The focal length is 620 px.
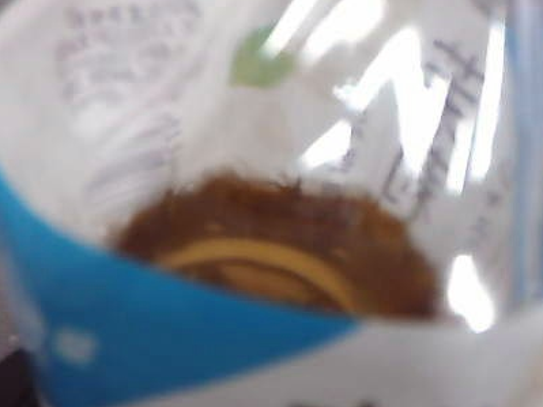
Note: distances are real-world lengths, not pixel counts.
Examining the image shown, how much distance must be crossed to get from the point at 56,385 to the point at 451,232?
23.5cm

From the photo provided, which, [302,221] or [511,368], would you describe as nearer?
[511,368]

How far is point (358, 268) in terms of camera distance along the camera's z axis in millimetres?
272

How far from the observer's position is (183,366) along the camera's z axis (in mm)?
78

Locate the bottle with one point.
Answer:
(305, 185)

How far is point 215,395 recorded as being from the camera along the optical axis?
73 millimetres

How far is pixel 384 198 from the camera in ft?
1.01

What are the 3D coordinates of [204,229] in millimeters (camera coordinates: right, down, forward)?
(-31, 12, 284)

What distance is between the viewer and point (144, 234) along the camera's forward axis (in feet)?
0.94

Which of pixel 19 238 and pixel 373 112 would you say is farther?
pixel 373 112

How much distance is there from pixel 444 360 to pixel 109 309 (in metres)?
0.05

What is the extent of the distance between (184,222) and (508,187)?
0.545ft

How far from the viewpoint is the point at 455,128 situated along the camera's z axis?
35.4cm

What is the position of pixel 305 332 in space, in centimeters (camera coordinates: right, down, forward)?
(0.4, 1.7, 8.1)

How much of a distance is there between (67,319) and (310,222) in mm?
186

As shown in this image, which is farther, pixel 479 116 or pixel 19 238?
pixel 479 116

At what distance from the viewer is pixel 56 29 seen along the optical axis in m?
0.39

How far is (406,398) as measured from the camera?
79 millimetres
